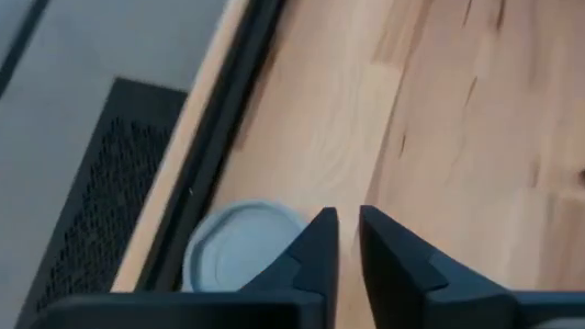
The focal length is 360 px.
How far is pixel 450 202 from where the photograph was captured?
0.679 ft

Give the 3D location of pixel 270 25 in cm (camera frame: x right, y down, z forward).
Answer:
(-1.5, -9.5, 24.3)

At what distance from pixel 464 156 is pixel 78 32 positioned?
4.919 ft

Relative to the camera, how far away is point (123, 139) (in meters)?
0.583

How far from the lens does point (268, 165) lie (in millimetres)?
236

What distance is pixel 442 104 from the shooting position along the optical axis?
0.718ft

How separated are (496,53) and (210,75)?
18.6cm

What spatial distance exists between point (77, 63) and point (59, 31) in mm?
167

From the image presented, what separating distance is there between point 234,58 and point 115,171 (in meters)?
0.424

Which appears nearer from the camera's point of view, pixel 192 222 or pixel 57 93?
pixel 192 222

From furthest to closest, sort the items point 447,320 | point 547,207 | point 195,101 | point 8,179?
point 8,179 → point 195,101 → point 547,207 → point 447,320

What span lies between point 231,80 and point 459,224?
0.167 metres

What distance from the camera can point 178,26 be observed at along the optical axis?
4.052 feet

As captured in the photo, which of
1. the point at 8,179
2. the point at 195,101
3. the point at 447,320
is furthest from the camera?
the point at 8,179

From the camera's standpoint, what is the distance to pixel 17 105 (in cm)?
130.7

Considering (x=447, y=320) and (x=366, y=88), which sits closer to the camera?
(x=447, y=320)

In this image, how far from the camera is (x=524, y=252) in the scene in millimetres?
194

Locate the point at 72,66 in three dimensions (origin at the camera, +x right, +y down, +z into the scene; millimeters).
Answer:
(-778, -350, 1296)

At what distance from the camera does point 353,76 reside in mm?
235

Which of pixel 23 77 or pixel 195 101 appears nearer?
pixel 195 101

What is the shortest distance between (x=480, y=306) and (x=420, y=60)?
21.4 centimetres

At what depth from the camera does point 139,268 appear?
216mm

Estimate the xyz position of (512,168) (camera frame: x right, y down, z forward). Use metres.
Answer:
(0.131, 0.002, 0.203)
